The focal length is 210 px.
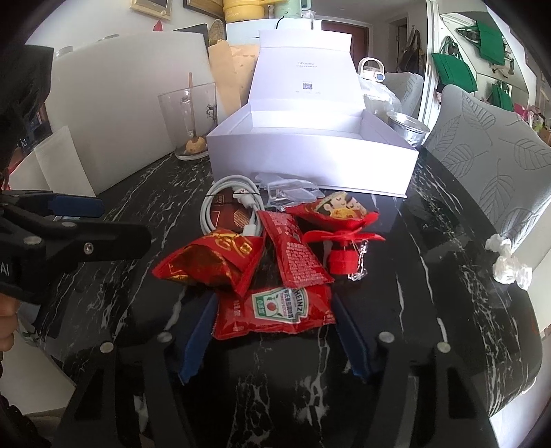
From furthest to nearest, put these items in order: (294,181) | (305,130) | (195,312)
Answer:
(305,130)
(294,181)
(195,312)

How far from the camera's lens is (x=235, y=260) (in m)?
0.120

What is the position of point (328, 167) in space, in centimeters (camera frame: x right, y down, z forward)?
(5.4, -7.1, 19.9)

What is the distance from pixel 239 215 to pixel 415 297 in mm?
154

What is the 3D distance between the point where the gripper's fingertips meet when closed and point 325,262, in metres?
0.046

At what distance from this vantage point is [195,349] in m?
0.075

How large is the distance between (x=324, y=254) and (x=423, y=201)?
16.0cm

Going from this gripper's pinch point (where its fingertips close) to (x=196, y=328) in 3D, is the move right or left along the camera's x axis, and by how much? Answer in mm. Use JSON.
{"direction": "left", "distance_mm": 35}

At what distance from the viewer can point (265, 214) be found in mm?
163

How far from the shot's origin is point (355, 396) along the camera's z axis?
3.30 inches

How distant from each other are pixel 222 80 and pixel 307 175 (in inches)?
13.21

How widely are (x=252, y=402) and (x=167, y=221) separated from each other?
0.559 ft

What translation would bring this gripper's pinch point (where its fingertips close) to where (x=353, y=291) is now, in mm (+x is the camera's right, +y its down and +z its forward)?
(52, -1, 3)

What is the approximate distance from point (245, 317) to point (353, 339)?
61 millimetres

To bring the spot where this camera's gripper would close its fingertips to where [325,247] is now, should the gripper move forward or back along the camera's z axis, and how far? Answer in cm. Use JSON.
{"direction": "forward", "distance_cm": 3.1}

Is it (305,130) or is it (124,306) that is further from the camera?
(305,130)

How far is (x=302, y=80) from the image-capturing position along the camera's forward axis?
337 mm

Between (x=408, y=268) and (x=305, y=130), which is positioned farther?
(x=305, y=130)

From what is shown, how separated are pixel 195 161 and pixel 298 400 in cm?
30.6

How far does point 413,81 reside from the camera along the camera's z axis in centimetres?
41.3

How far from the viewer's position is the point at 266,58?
358mm

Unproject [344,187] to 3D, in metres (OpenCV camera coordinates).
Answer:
(0.076, -0.054, 0.214)

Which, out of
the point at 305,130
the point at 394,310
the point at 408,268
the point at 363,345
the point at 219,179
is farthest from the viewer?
the point at 305,130

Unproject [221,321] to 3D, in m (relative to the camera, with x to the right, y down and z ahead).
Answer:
(-0.030, 0.047, 0.111)

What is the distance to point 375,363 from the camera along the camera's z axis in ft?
0.204

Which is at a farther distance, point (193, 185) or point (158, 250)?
point (193, 185)

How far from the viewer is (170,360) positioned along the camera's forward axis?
6.3cm
